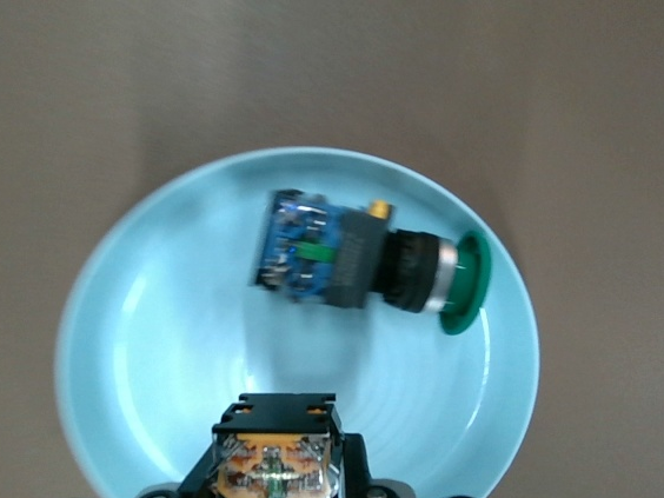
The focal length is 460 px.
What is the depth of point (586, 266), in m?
0.192
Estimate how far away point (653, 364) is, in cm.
20.6
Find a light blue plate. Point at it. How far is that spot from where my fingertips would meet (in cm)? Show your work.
Where the fingertips would meet: pixel (287, 460), depth: about 16.4 cm
Light blue plate: pixel (168, 334), depth: about 18.5 cm
Ahead = object depth - fingertip depth = 18.5 - 16.4 = 2.1 cm
Right of the fingertips: about -4.9 cm
Down from the fingertips: about -4.3 cm
Distance = sqrt(ahead^2 + right^2 + down^2) = sqrt(2.1^2 + (-4.9)^2 + (-4.3)^2) = 6.8 cm
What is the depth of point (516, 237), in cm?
18.6
